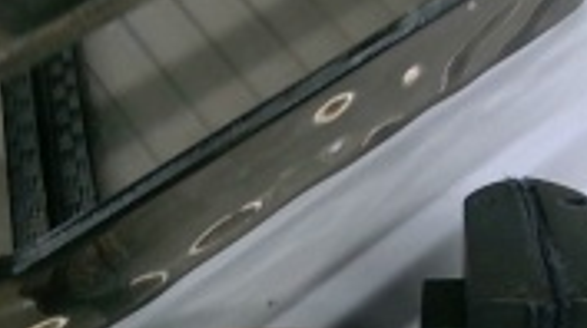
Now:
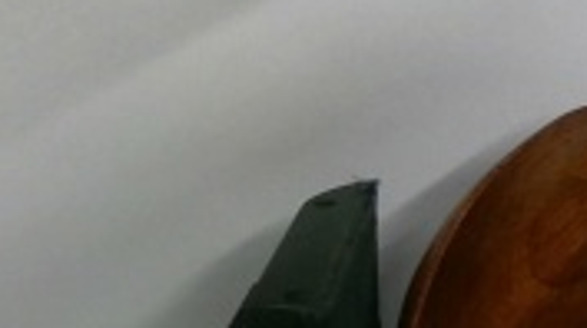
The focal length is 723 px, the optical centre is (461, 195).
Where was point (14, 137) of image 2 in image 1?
out of view
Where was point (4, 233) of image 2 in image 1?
out of view
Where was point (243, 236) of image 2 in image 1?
out of view
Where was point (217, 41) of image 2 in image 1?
out of view
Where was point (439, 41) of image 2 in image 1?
out of view
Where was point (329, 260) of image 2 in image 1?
on the gripper
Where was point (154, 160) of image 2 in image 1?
out of view
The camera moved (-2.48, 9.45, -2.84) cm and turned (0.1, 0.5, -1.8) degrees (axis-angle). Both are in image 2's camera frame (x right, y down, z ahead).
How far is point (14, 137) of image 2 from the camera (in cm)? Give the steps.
In image 1: out of view, so can't triangulate
Depth by eye: about 12.1 cm
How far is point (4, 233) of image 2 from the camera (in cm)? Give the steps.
In image 1: out of view, so can't triangulate
Depth by eye: about 11.5 cm
